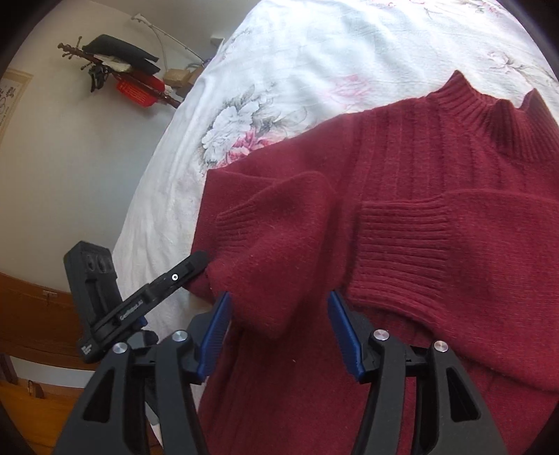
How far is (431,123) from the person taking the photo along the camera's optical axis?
0.132 m

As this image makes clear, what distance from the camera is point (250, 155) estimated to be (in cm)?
25.0

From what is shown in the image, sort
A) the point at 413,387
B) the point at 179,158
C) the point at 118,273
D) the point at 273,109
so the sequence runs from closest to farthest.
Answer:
the point at 413,387 < the point at 273,109 < the point at 179,158 < the point at 118,273

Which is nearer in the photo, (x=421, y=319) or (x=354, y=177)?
(x=421, y=319)

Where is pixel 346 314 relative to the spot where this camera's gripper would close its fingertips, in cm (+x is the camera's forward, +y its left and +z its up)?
(-3.7, -3.0, 0.1)

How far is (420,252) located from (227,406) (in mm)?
228

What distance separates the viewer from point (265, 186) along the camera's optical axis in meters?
0.201

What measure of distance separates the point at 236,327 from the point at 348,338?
0.129 m

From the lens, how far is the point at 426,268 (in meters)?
0.113

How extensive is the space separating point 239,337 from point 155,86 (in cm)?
206.4

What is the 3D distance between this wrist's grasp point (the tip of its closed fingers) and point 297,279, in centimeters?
1.7

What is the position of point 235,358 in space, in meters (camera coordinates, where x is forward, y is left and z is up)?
(0.176, 0.042, -0.113)

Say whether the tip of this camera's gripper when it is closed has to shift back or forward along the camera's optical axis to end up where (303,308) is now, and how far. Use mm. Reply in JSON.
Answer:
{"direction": "forward", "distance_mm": 23}

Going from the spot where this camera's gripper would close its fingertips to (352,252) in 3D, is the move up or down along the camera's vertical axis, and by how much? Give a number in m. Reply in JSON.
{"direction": "up", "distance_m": 0.027}

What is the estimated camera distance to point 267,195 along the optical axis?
170mm

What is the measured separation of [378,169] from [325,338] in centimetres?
13.5

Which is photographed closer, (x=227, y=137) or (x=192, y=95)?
(x=227, y=137)

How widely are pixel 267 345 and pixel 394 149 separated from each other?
19.3 centimetres

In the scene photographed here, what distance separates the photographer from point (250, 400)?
0.153m

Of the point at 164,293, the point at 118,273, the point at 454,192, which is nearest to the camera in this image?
the point at 454,192

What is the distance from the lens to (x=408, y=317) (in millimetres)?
109

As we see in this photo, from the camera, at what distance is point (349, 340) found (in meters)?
0.079

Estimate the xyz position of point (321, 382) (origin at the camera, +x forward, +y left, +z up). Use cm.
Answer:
(12.6, -3.0, -10.2)

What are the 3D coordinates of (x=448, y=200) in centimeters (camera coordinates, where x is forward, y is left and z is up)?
(11.4, -11.7, 2.7)

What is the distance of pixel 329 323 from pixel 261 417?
11.3 centimetres

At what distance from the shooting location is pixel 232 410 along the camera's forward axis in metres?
0.162
